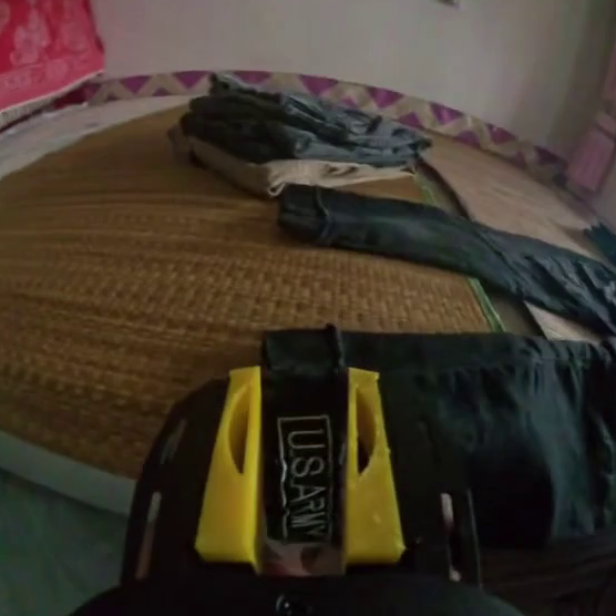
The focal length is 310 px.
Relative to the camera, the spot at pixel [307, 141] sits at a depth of 510 mm.
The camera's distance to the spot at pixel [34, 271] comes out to 320 mm.
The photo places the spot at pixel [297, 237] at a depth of 416 mm.
